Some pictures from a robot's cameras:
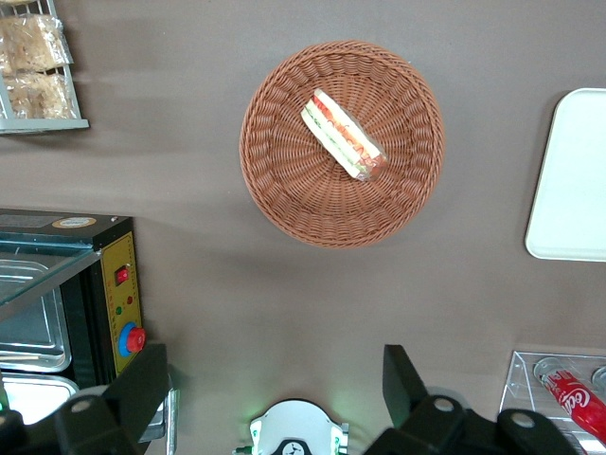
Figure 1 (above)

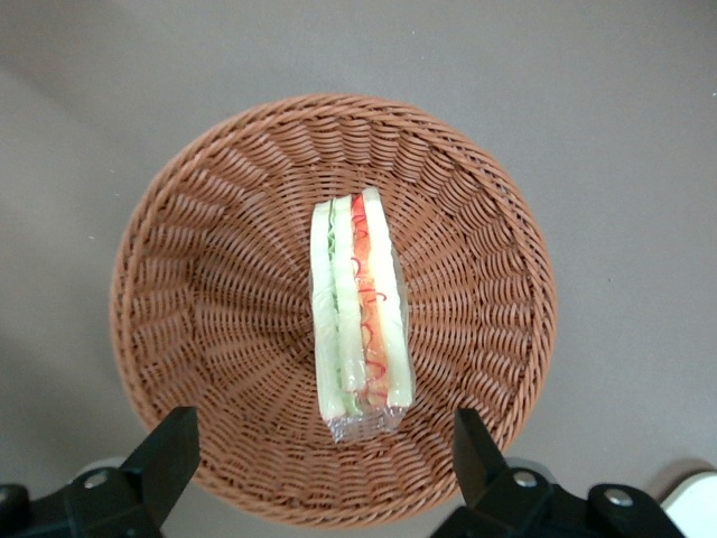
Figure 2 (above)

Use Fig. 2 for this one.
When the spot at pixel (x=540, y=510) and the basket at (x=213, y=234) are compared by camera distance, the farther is the basket at (x=213, y=234).
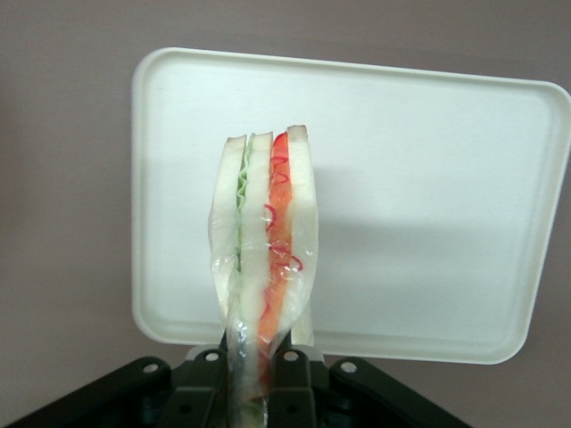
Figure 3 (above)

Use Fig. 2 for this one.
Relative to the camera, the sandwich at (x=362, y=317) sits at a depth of 234 mm.
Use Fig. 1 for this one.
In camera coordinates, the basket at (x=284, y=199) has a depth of 593 mm.
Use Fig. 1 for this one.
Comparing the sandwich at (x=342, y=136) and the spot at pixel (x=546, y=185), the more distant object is the spot at pixel (x=546, y=185).
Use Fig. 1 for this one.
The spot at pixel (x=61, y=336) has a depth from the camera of 578 mm.
